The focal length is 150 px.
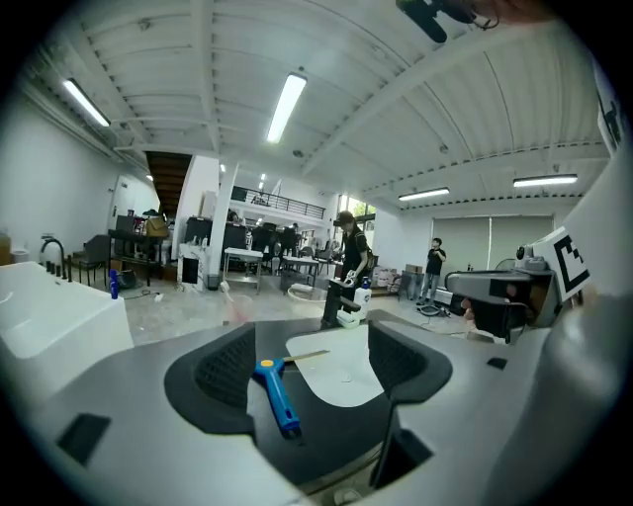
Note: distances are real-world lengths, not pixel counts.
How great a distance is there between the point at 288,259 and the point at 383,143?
304.2 centimetres

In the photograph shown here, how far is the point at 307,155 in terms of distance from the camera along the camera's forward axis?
301.9cm

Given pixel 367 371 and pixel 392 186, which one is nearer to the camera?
pixel 367 371

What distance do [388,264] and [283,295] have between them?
4.517m

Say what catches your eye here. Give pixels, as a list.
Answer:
- squeegee (273, 390)

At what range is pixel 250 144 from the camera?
2.710 meters

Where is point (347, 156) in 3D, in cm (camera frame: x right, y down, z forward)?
(66.9, -202.4, 286.5)

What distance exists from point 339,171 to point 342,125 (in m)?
1.603

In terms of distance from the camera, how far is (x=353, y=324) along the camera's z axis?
2.057ft

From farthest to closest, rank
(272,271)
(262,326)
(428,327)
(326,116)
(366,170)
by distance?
1. (272,271)
2. (366,170)
3. (428,327)
4. (326,116)
5. (262,326)

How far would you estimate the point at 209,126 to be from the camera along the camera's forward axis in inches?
71.19

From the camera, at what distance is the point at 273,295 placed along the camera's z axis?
10.469 ft

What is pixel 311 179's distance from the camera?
3.777 meters

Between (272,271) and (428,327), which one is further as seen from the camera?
(272,271)

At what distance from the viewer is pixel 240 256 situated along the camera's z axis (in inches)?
116.56

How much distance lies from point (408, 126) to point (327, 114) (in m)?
1.248

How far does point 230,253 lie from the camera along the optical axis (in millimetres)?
2803

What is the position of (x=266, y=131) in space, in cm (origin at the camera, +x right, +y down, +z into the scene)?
(-93.3, -223.9, 230.0)
